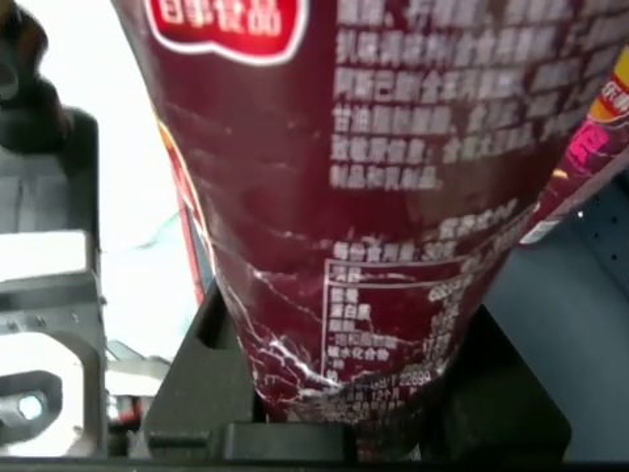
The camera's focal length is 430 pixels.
What distance is pixel (545,275) from the camera at?
A) 21.0 cm B) 38.2 cm C) 69.5 cm D) 126.4 cm
B
What distance is pixel (589,253) from the camera at?
A) 40.4 cm B) 76.7 cm
A
What distance is pixel (604,338) from the camera at?
A) 70.4 cm B) 138.9 cm C) 35.7 cm
C
